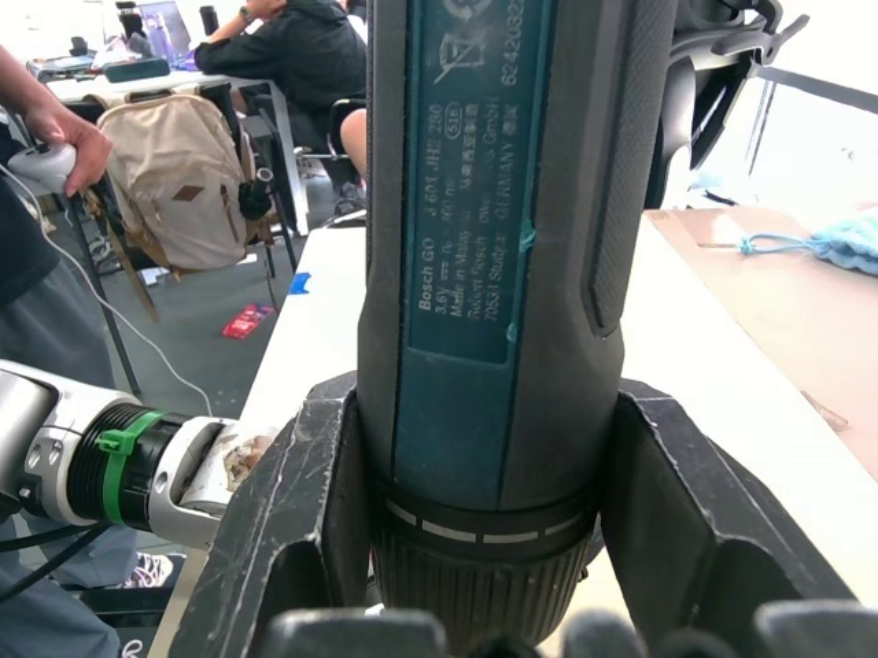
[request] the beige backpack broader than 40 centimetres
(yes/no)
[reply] No
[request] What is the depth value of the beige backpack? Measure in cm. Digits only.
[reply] 114.2
